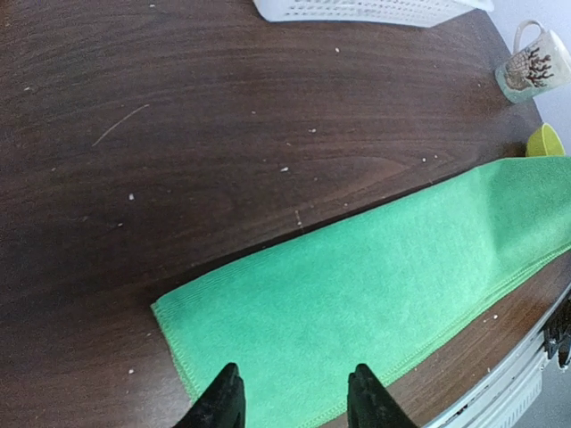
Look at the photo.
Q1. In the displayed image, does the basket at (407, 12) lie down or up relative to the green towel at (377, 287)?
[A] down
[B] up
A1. [B]

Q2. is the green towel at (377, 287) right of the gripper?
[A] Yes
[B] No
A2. [A]

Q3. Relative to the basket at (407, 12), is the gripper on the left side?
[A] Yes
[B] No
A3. [A]

